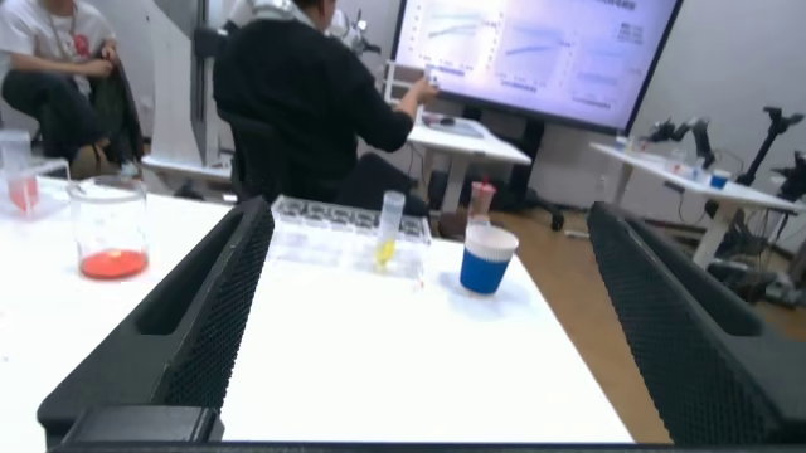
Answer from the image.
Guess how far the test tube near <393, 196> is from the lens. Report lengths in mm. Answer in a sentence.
The depth at the test tube near <393, 196> is 601 mm.
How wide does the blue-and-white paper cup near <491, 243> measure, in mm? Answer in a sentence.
The blue-and-white paper cup near <491, 243> has a width of 62 mm.
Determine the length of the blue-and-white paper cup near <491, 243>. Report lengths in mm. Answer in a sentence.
The actual length of the blue-and-white paper cup near <491, 243> is close to 100 mm.
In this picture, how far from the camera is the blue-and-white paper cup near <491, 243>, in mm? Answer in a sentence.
The camera sees the blue-and-white paper cup near <491, 243> at a depth of 599 mm.
